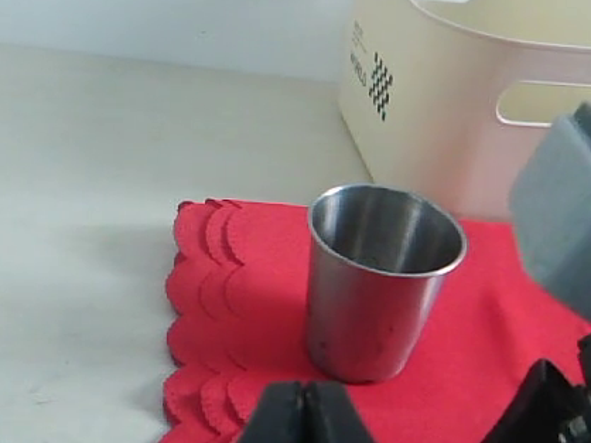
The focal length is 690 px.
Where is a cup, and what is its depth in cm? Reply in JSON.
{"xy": [385, 246], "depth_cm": 36.2}
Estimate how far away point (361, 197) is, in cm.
35.3
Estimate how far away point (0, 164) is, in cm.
47.5
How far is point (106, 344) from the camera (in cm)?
35.8
